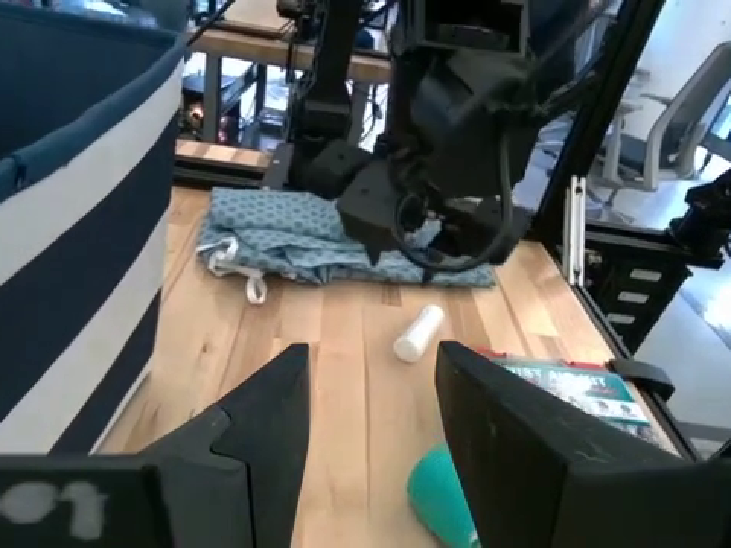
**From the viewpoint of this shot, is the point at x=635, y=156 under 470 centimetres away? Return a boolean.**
True

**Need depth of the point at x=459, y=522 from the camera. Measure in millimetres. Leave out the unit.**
308

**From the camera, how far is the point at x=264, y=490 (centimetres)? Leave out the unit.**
6.1

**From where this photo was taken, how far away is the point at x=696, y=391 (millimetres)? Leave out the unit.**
1982

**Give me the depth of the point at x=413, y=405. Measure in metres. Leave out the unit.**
0.430

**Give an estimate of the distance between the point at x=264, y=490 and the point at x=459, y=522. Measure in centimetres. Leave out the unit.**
28.7

